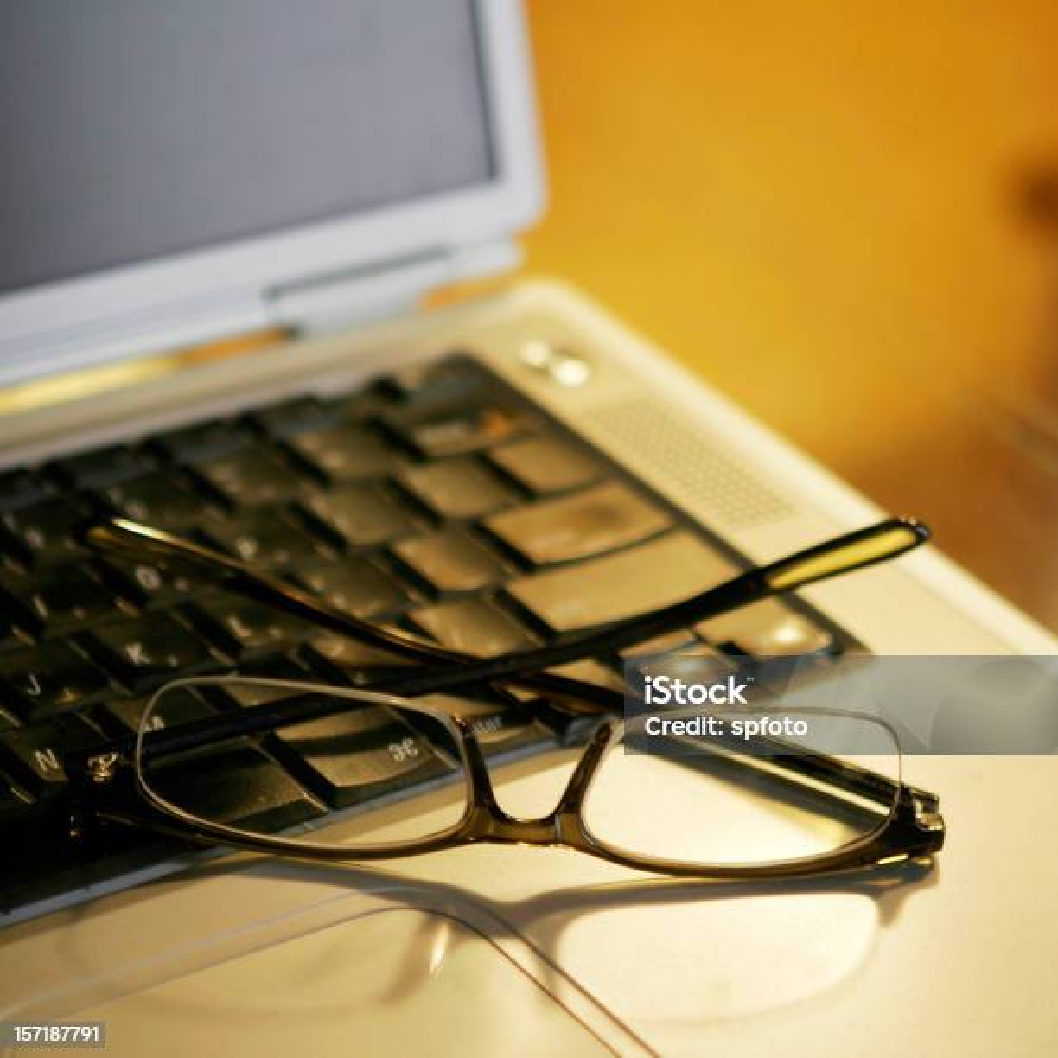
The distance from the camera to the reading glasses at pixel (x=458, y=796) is 39.4 cm.
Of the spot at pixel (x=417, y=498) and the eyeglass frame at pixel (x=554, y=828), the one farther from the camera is the spot at pixel (x=417, y=498).
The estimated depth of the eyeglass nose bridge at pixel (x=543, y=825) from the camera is 38.1 cm.
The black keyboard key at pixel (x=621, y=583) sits 43.7 cm from the camera.
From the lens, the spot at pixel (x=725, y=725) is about 39.5 cm away.
